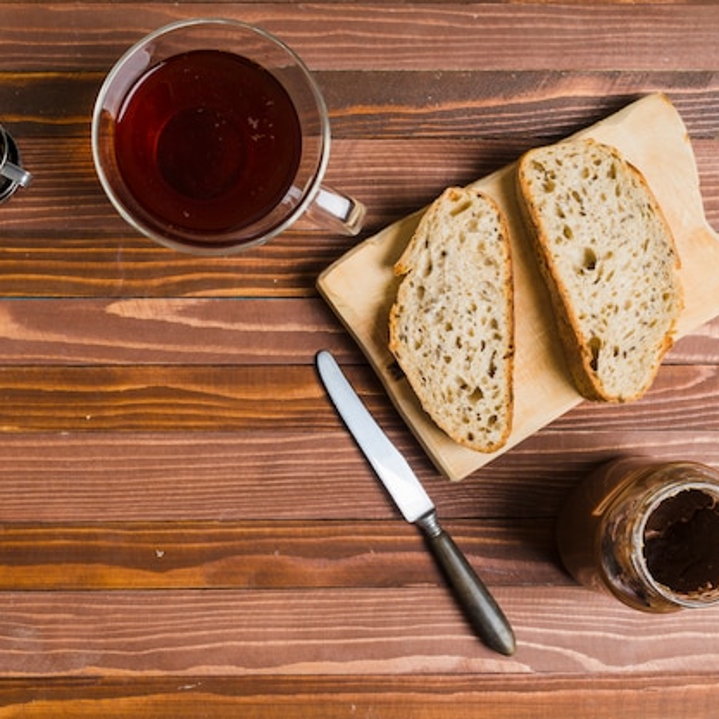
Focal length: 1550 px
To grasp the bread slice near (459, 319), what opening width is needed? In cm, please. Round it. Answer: approximately 7 cm
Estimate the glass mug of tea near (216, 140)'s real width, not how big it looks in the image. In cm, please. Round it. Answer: approximately 13 cm
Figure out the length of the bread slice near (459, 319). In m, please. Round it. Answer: approximately 0.14 m
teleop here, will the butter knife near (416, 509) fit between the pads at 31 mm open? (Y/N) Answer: Y
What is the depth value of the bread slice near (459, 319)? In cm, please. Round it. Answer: approximately 87 cm
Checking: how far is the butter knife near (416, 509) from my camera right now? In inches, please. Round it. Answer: approximately 35 in
